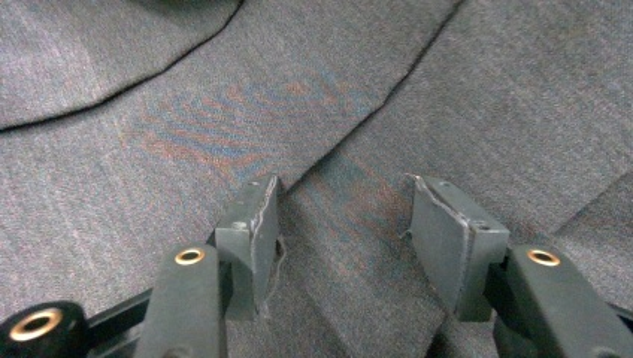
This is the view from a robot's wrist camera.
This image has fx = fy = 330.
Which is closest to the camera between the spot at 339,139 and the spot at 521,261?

spot at 521,261

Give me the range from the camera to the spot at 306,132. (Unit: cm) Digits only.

12.8

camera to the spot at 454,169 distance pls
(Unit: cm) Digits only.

11.0

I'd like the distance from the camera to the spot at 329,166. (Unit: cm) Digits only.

12.5

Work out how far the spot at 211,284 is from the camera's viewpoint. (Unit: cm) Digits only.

6.0

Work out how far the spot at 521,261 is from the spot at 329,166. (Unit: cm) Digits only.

7.3

